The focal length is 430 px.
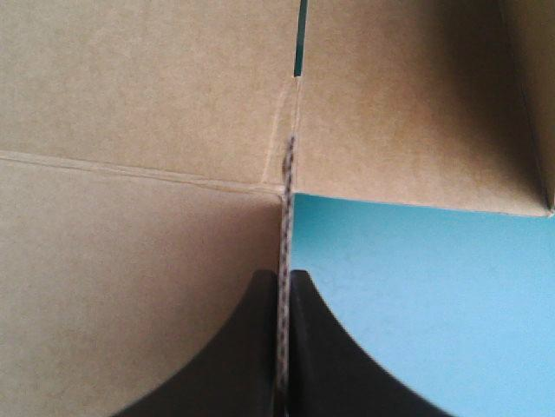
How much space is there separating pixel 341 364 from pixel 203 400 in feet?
0.083

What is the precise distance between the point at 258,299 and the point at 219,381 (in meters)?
0.032

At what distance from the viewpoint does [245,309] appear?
0.311 ft

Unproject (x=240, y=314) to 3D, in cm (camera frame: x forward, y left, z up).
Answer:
(9.2, 0.8, -2.7)

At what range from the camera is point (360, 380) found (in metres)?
0.070

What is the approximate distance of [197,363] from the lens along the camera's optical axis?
0.074 m

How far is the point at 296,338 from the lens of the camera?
3.39 inches

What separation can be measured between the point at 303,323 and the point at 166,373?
136 millimetres

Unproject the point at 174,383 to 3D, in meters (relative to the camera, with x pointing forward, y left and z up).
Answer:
(0.068, 0.016, -0.031)

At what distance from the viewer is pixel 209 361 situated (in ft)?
0.245

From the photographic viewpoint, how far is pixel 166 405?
60mm

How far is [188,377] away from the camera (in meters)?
0.070

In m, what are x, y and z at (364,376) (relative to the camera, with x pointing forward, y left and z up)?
(0.071, -0.014, -0.031)

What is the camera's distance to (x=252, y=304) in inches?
3.82

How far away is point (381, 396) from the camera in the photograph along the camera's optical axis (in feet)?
0.212
